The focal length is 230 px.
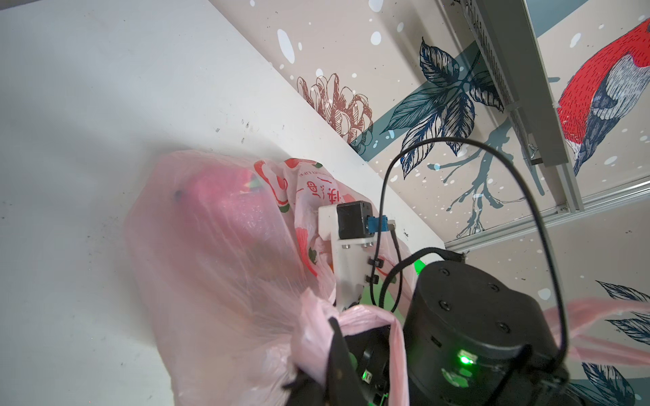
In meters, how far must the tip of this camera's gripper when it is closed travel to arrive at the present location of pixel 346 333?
0.07

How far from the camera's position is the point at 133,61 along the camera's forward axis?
11.47 inches

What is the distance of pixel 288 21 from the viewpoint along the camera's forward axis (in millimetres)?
483

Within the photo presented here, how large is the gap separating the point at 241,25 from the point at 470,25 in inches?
17.21

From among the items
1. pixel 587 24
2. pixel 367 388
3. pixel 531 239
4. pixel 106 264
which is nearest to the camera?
pixel 367 388

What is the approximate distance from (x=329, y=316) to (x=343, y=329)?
0.238ft

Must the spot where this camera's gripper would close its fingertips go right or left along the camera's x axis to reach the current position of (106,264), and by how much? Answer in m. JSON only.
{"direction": "left", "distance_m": 0.188}

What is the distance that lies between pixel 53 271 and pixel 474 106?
0.77 m

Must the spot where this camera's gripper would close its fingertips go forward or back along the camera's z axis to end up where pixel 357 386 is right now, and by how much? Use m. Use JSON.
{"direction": "back", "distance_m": 0.033}

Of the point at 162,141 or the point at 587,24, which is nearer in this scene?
the point at 162,141

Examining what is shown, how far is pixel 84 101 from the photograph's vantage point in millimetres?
235

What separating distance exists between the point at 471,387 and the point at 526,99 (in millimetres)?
464

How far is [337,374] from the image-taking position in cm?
6.5

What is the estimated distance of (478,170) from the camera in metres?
0.72

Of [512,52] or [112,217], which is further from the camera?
[512,52]

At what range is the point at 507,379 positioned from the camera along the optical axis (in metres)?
0.11

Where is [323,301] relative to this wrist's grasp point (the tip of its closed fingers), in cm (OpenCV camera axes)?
(0.1, -0.8, 0.7)

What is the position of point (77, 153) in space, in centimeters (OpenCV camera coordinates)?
(-23.2, -3.9, 21.4)

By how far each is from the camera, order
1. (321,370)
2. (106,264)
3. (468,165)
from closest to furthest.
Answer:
1. (321,370)
2. (106,264)
3. (468,165)

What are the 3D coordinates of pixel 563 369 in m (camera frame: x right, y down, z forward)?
(0.110, 0.074, 0.105)

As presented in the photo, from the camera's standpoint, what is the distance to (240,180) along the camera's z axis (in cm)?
21.3

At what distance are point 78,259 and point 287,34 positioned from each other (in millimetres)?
508

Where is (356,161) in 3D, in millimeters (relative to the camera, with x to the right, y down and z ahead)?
(96, -98, 659)

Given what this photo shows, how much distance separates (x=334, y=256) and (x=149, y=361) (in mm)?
178

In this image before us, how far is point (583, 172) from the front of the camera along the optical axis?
672 millimetres

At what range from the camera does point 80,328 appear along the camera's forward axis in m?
0.17

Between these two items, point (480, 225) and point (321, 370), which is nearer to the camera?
point (321, 370)
